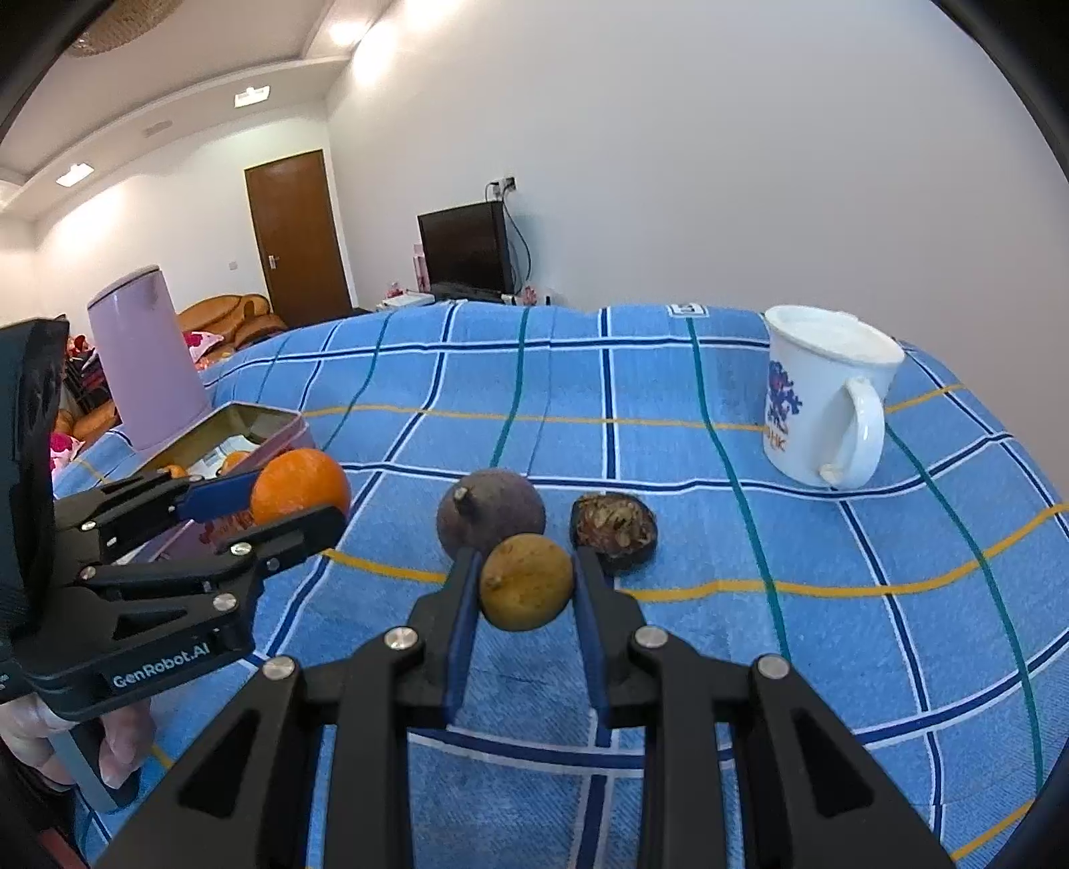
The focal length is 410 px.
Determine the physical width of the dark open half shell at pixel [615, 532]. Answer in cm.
About 4.2 cm, judging by the image.
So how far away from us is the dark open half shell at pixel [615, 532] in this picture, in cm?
Approximately 18.2 cm.
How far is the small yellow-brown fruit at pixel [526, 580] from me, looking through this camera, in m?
Depth: 0.103 m.
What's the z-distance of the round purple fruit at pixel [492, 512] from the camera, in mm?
It's about 173 mm away.
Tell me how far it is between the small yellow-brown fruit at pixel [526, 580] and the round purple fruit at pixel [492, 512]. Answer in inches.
Close to 2.8 in.
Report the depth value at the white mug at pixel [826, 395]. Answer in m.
Its depth is about 0.181 m.
